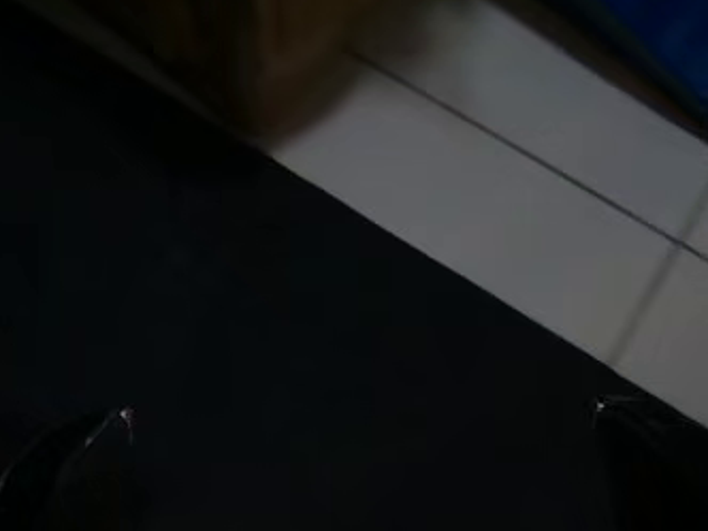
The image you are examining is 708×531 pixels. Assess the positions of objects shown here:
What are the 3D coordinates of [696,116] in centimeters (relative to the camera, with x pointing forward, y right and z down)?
(73.8, 28.3, -12.4)

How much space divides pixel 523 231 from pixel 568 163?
7.0 centimetres

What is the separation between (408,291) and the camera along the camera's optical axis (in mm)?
699

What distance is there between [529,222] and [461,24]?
0.603 ft

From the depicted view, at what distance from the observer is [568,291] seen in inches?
27.67

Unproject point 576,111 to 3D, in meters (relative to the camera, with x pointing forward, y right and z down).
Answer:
(0.738, 0.185, -0.128)

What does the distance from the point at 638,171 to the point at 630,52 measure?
9.8 centimetres

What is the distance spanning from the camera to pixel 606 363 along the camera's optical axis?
691 millimetres

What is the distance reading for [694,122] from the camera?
740 millimetres

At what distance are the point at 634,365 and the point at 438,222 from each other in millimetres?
190

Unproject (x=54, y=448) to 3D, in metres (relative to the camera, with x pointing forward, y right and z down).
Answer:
(0.092, -0.033, 0.020)

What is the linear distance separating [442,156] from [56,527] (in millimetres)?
660

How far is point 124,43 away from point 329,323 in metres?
0.303

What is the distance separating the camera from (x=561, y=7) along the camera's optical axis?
2.467ft

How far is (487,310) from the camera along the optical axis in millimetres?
698

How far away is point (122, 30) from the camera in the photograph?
70.7 cm

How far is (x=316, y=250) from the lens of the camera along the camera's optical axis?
703 millimetres

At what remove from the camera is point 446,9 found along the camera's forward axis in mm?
756
